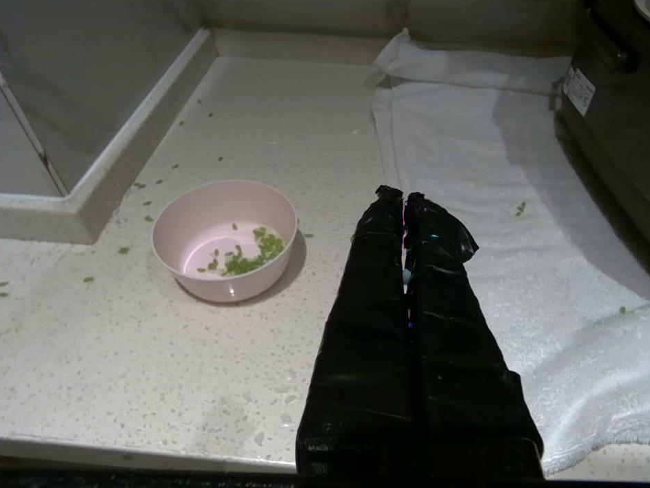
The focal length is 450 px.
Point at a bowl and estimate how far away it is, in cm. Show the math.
Position in the image: (207, 224)
Endpoints: (177, 281), (281, 192)
Size in pixels = √((281 - 177)² + (281 - 192)²) = 137 px
Real size ≈ 11.9 cm
Depth = focal length · real size / size in pixels = 450 · 11.9 / 137 = 39.1 cm
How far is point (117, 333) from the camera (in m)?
0.353
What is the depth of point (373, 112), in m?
0.592
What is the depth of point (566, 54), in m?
0.667
